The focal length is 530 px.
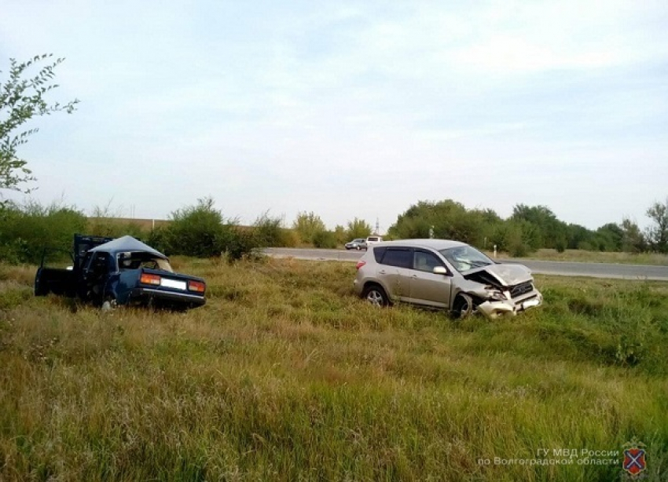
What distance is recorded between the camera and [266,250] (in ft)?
91.4

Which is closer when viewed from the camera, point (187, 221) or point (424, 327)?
point (424, 327)

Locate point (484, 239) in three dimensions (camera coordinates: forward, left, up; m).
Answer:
(47.31, -13.46, 0.11)

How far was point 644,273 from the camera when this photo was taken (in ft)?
77.6

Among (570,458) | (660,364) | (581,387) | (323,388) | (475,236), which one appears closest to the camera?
(570,458)

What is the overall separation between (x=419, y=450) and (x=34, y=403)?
313 cm

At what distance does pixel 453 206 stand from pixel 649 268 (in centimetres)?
2579

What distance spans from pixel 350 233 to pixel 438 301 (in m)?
51.7

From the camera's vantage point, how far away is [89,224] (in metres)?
30.8

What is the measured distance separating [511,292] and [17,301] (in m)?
9.79

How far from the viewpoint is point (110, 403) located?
433 cm

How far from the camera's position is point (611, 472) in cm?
365

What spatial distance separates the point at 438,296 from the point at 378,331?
221cm

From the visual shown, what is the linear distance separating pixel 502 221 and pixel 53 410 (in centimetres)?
5085

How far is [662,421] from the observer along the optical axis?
431 cm

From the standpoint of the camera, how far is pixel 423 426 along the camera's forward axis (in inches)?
162

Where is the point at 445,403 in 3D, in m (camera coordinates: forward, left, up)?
(4.46, -0.94, -1.37)

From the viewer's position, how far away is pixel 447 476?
3576mm

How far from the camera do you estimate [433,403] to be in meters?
4.41

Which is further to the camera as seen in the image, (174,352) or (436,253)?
(436,253)

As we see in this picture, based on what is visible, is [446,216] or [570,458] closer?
[570,458]

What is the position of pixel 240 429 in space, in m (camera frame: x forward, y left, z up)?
(4.13, 0.73, -1.48)

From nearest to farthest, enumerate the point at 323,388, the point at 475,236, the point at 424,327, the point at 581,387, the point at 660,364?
the point at 323,388 → the point at 581,387 → the point at 660,364 → the point at 424,327 → the point at 475,236
